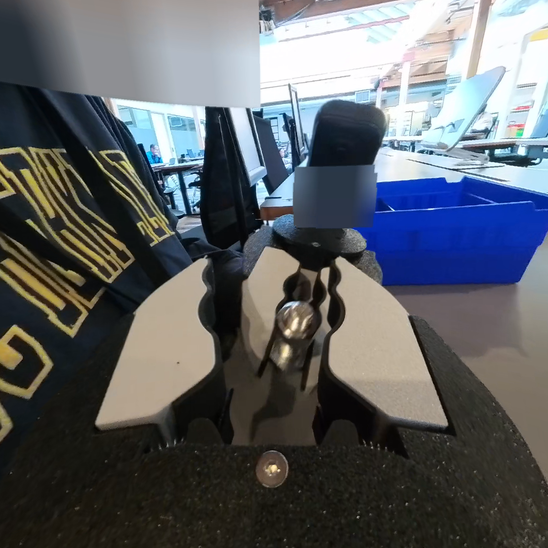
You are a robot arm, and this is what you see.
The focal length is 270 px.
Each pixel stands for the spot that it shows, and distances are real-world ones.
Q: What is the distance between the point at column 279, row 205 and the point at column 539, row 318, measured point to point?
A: 491 millimeters.
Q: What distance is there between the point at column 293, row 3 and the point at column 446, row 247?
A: 6119 millimeters.
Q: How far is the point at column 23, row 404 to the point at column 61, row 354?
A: 24 millimeters.
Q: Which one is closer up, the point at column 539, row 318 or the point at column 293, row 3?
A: The point at column 539, row 318.
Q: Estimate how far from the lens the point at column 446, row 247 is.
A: 315 millimeters.
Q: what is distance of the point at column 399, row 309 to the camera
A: 91 millimeters.
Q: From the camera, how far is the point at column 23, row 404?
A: 102 millimeters.
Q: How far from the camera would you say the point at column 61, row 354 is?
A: 122 millimeters.
